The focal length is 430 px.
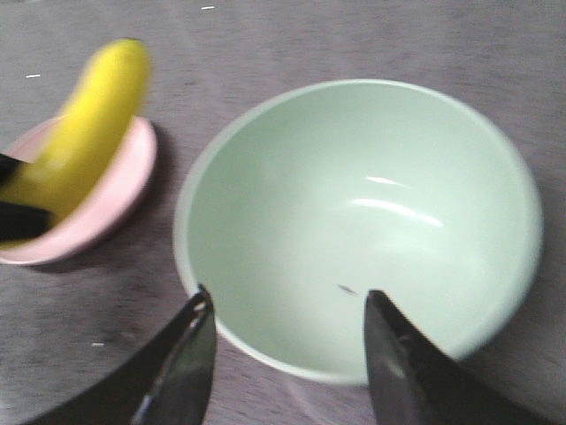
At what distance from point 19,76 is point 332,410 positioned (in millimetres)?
633

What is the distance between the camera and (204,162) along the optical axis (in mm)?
292

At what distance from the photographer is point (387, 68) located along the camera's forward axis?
0.44m

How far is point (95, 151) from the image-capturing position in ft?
0.89

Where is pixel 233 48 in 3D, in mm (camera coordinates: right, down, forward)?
(-64, -189, 531)

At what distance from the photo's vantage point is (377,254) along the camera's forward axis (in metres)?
0.31

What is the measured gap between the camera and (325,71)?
460 millimetres

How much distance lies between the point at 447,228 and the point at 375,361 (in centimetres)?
21.1

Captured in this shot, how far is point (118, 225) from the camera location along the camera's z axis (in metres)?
0.39

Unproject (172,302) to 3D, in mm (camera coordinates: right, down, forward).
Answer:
(-90, 78, 342)

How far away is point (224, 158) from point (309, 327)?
128 mm

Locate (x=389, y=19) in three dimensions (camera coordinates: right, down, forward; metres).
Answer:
(0.115, -0.205, 0.487)

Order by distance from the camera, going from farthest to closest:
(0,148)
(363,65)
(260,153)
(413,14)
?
(0,148) → (413,14) → (363,65) → (260,153)

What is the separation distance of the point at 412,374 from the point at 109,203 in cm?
39.7

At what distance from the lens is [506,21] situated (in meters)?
0.44

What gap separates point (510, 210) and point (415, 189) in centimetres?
8.9

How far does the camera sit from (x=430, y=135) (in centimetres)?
28.8

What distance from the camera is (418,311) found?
0.890ft

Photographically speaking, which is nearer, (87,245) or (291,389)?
(291,389)

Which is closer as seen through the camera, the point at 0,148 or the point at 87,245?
the point at 87,245

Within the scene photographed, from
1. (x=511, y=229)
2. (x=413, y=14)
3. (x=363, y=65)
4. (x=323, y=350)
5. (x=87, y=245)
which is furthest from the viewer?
(x=413, y=14)

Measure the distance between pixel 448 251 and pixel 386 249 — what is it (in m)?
0.04

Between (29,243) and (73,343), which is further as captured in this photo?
(73,343)
